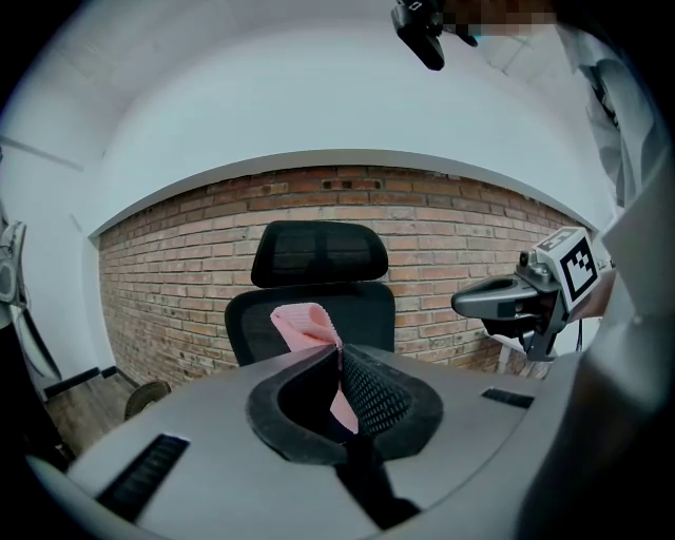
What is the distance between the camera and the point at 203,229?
581 millimetres

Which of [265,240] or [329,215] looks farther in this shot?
[329,215]

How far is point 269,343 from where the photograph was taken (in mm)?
400

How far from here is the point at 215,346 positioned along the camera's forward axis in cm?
57.6

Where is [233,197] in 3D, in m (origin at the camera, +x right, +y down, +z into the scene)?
(-0.439, -0.295, 0.579)

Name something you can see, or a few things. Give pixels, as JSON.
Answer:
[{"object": "cloth", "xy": [305, 321]}]

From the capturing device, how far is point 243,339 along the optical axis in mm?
366

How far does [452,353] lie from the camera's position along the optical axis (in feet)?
1.921

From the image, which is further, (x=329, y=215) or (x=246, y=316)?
(x=329, y=215)

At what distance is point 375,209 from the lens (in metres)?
0.575

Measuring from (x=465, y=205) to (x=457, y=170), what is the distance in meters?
0.167

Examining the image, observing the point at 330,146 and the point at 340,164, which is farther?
the point at 340,164

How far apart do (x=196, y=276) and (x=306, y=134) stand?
2.394 ft

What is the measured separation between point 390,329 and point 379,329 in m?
0.048

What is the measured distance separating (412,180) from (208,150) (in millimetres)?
839

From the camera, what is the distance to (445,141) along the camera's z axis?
0.424 m

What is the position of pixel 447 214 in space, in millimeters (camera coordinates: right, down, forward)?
(466, -220, 574)

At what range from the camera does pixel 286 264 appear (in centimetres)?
37.1
